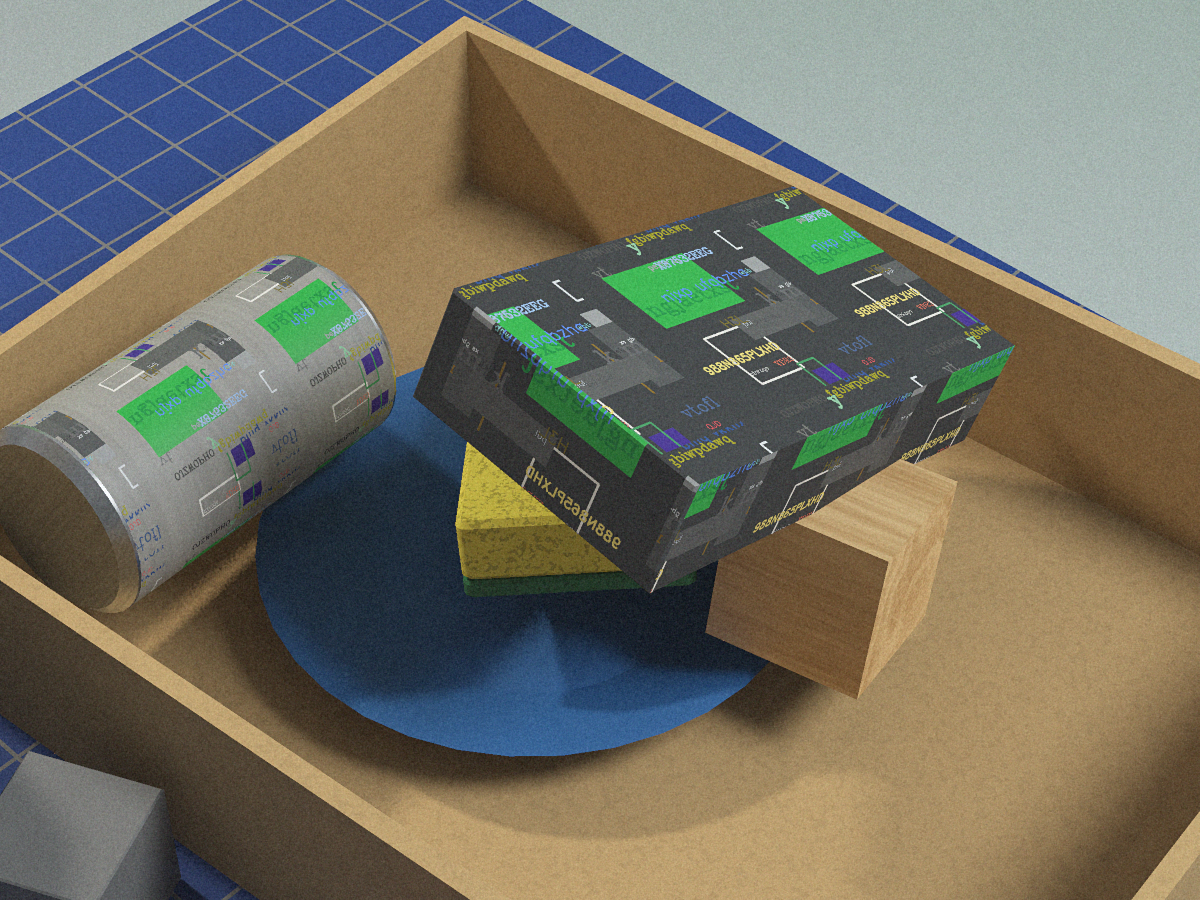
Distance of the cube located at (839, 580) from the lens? About 72.4 centimetres
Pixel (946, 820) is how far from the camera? About 74.6 centimetres
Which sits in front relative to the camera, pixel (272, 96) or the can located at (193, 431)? The can located at (193, 431)
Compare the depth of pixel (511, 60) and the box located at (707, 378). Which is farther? Pixel (511, 60)
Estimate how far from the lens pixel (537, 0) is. About 251.3 centimetres
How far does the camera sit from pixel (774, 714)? About 77.5 centimetres
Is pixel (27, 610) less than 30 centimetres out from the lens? No
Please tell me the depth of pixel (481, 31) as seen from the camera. About 91.4 centimetres
